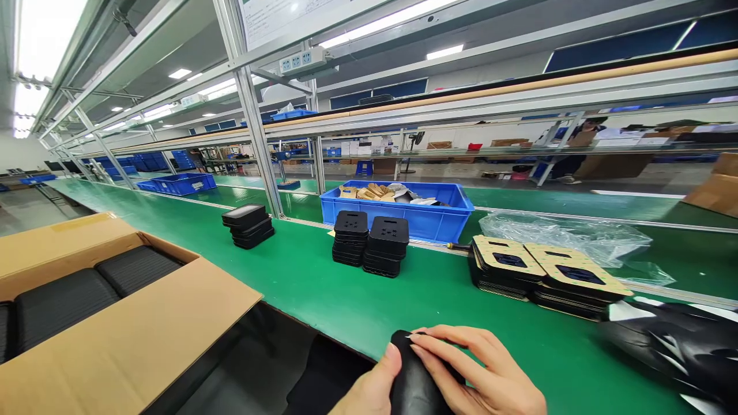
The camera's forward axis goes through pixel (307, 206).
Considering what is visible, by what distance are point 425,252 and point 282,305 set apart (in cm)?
45.0

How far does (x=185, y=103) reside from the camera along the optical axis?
3.330ft

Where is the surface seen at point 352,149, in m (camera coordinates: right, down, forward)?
(1.026, -1.740, 4.122)

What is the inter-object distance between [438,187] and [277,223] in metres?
0.74

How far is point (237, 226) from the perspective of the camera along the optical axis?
598 mm

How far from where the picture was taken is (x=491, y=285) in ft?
1.31

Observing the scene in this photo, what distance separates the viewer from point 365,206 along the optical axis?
643mm

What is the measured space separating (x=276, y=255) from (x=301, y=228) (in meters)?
0.20

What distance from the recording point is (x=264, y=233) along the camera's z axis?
2.211 ft

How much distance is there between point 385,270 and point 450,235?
284 mm

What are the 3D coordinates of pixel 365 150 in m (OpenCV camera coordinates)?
(1.201, -1.565, 3.802)

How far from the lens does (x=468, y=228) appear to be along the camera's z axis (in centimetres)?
79.9

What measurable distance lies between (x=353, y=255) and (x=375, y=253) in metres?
0.07

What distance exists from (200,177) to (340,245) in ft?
5.48

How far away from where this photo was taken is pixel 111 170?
4.33m

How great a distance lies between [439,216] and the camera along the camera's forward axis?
1.762 feet

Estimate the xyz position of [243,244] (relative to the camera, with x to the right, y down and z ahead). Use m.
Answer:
(-0.227, 0.176, 0.632)

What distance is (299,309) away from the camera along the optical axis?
0.40m
